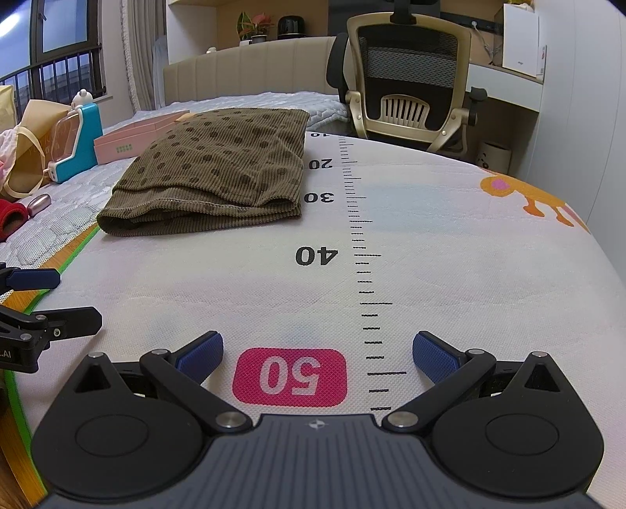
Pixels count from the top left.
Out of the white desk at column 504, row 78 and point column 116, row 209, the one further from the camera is the white desk at column 504, row 78.
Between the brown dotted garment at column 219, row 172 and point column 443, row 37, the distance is 94.6 cm.
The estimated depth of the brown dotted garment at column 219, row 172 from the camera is 26.2 cm.
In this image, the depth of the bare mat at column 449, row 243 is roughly 22.0 cm.
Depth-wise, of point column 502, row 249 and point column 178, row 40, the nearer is point column 502, row 249.
